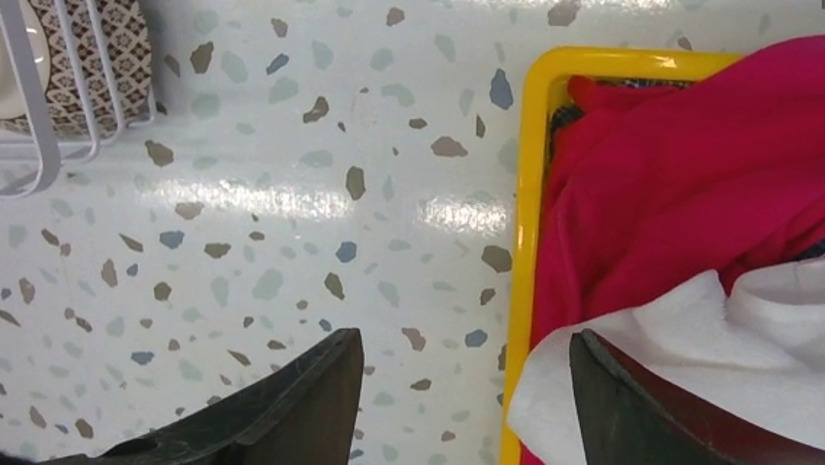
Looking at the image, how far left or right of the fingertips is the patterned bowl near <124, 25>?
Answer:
17.9cm left.
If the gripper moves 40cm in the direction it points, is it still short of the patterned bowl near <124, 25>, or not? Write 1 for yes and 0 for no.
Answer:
0
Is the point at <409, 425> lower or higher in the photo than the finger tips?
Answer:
Lower.
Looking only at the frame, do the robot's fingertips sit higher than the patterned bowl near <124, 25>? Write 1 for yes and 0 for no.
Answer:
0.
